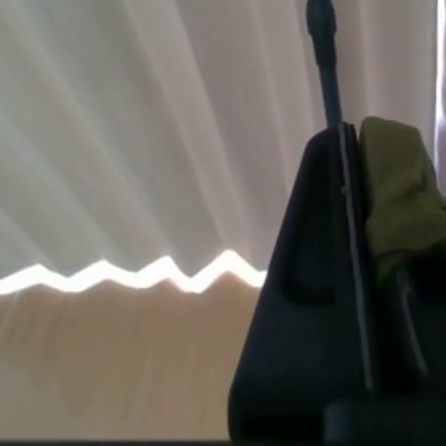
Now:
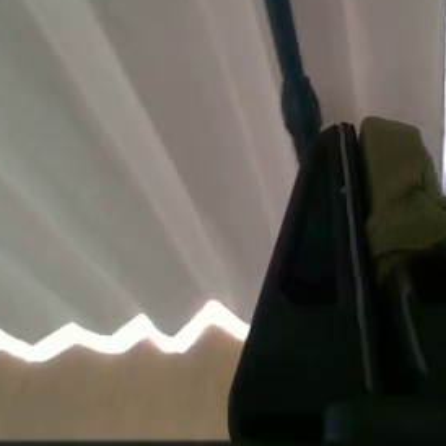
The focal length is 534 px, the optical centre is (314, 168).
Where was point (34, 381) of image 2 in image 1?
[68, 312]
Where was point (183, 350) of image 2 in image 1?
[199, 291]
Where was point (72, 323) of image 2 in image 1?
[104, 259]
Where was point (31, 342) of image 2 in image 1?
[67, 275]
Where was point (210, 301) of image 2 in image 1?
[227, 250]
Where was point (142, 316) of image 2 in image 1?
[166, 257]
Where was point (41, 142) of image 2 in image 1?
[102, 73]
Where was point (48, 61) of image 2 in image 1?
[117, 0]
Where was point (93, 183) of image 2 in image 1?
[139, 117]
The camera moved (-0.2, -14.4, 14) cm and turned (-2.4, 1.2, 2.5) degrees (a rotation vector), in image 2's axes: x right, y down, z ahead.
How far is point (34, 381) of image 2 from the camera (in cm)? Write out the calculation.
Same point in image 1: (68, 312)
Lens distortion: small
With the camera's turn undone = (68, 312) rotated by (2.4, -1.2, -2.5) degrees = (63, 300)
Shift in y = 300 - 381 = -81 px
Pixels from centre = 300 - 168 = 132 px
Depth = (focal length * move down - pixels from centre * move ahead) / shift = (534 * (-14.4) - 132 * 14) / (-81) = (-7689.6 - 1848) / (-81) = -9537.6 / (-81) = 117.7 cm
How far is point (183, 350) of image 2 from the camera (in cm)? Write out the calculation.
Same point in image 1: (199, 291)
Lens distortion: small
With the camera's turn undone = (199, 291) rotated by (2.4, -1.2, -2.5) degrees = (193, 273)
Shift in y = 273 - 350 = -77 px
Pixels from centre = 273 - 168 = 105 px
Depth = (focal length * move down - pixels from centre * move ahead) / shift = (534 * (-14.4) - 105 * 14) / (-77) = (-7689.6 - 1470) / (-77) = -9159.6 / (-77) = 119.0 cm
